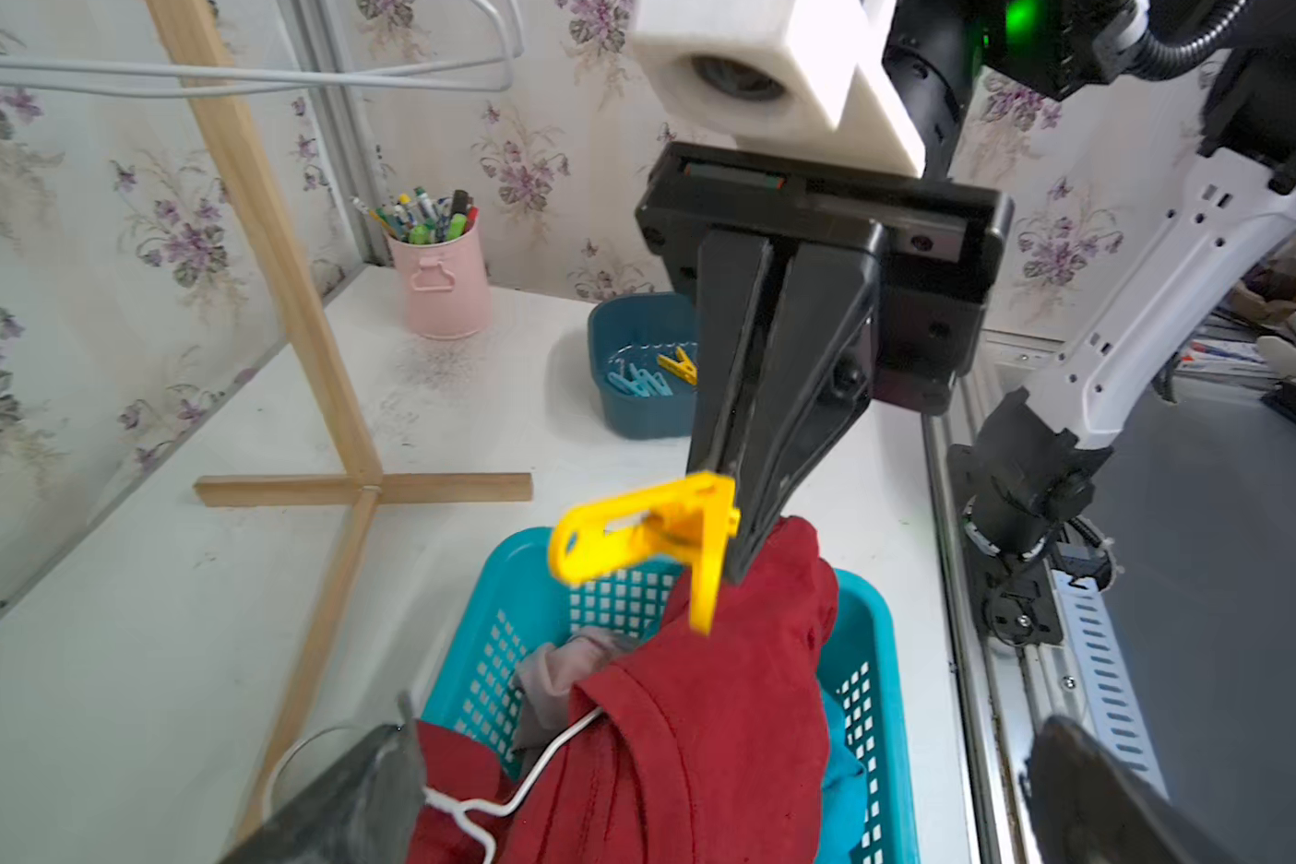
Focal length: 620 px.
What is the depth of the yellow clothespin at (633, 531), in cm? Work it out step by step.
Physical size ≈ 3.4 cm
Edge pixels: (568, 513), (723, 557)
Apparent size = √((723 - 568)² + (557 - 513)²) = 161 px
Depth = focal length · physical size / apparent size = 620 · 3.4 / 161 = 13.1 cm
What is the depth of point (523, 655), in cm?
41.4
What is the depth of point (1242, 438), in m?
0.712
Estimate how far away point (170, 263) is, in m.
0.582
